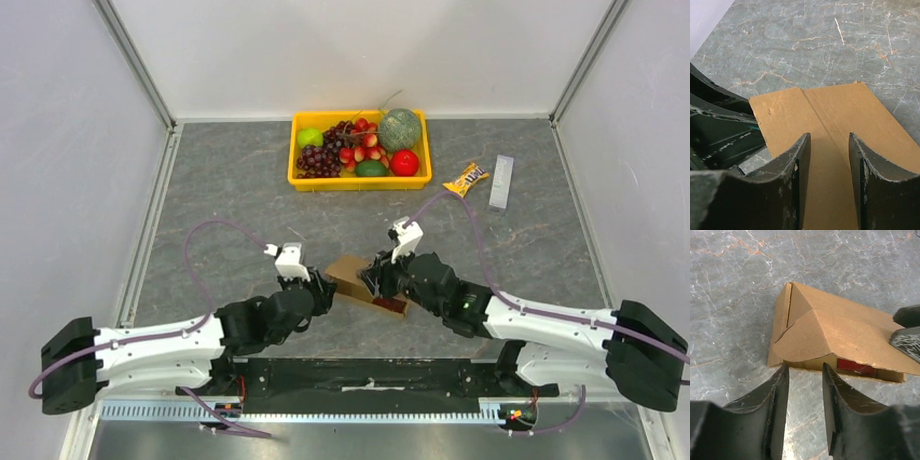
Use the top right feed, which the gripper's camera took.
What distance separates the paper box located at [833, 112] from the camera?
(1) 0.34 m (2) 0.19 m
2
